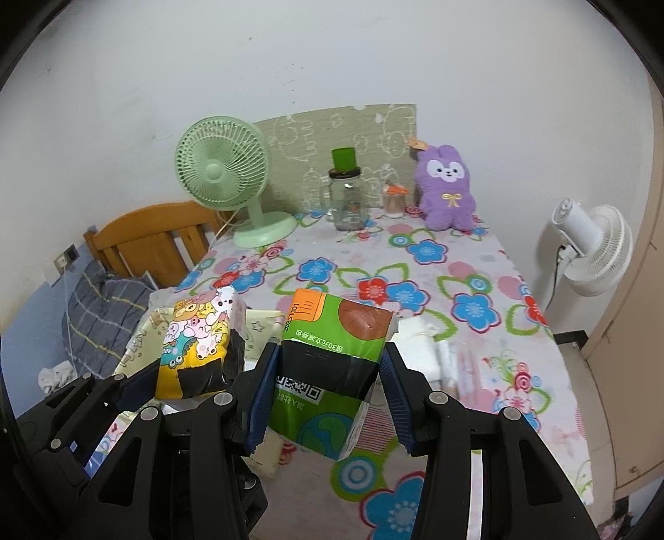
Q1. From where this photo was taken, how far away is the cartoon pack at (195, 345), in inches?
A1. 5.0 in.

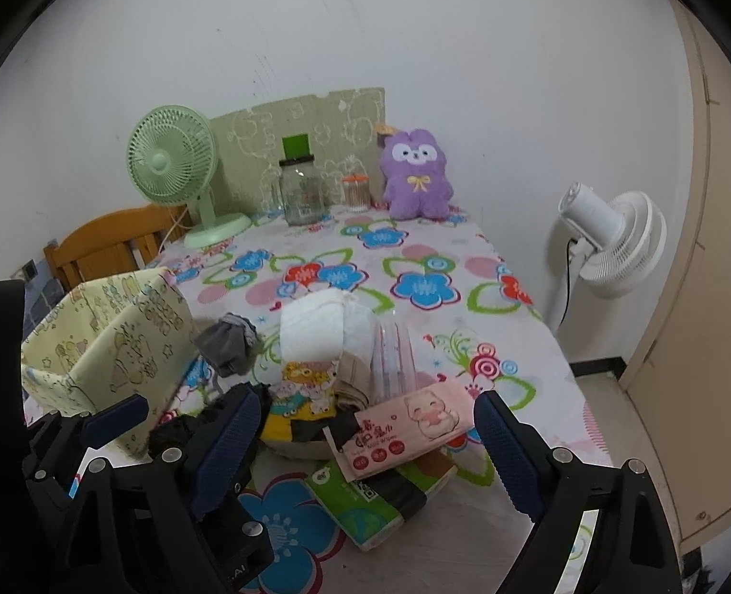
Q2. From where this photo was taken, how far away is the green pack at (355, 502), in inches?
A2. 4.9 in.

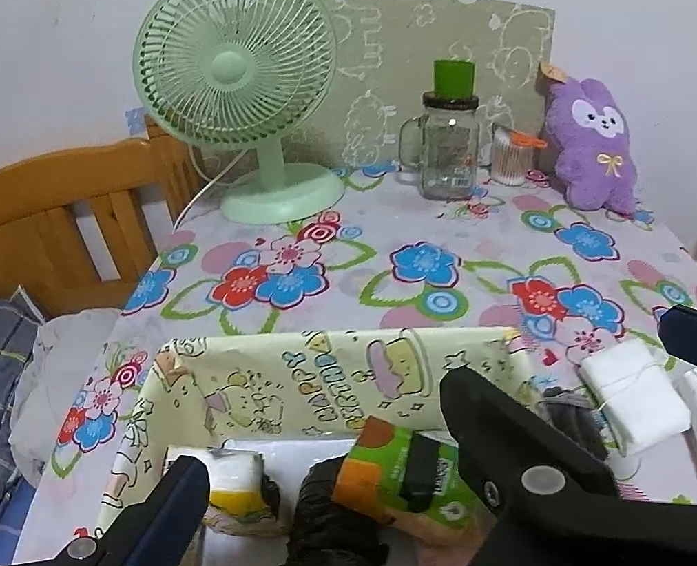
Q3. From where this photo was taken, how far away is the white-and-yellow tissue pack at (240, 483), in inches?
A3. 6.6 in.

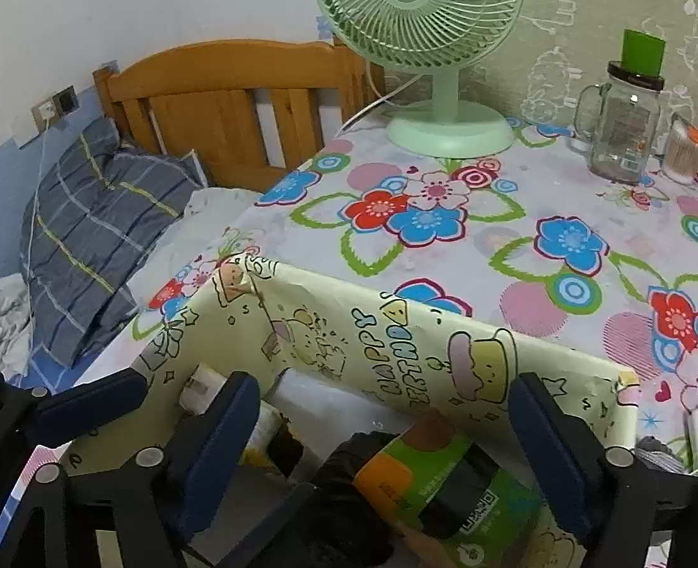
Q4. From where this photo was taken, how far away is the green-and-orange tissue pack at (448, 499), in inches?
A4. 5.4 in.

